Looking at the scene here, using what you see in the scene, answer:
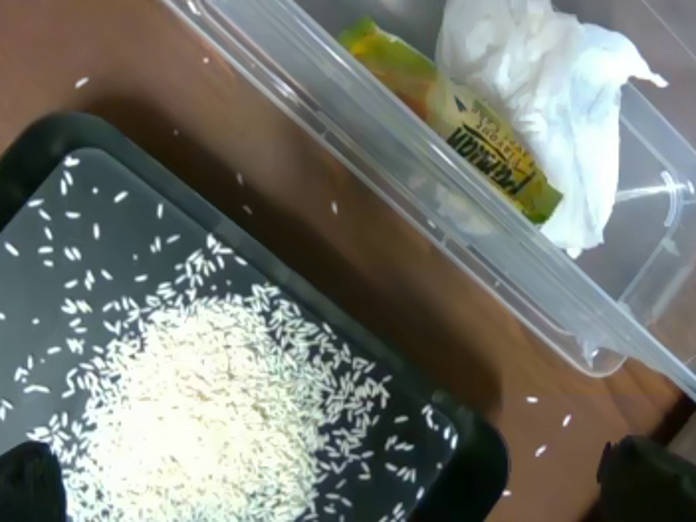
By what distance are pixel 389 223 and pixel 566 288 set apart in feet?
0.335

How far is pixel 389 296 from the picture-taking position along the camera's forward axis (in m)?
0.340

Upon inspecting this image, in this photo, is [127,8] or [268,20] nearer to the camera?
[268,20]

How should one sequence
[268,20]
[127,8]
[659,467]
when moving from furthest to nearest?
[127,8] → [268,20] → [659,467]

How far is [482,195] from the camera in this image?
0.788 feet

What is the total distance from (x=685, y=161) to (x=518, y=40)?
13.2 cm

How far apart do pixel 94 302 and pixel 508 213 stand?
0.635 ft

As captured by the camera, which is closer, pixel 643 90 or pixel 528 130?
pixel 528 130

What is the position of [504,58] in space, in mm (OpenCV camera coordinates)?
(76, -99, 313)

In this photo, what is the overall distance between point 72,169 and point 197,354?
10.6cm

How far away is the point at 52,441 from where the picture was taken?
29.9 centimetres

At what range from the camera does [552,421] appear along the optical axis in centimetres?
36.4

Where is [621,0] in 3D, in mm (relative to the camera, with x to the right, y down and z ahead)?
(128, -122, 301)

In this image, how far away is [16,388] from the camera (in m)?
0.295

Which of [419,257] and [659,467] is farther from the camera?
[419,257]

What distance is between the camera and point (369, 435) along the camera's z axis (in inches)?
13.20

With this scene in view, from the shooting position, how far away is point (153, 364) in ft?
1.014

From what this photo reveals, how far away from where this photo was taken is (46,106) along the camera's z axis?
29.8 cm

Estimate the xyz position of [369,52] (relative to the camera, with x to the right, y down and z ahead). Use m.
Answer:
(0.010, -0.102, 0.314)

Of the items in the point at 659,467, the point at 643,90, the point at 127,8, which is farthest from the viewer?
the point at 643,90

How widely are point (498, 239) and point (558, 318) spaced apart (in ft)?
0.240

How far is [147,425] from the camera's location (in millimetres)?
309

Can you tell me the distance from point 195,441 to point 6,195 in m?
0.145
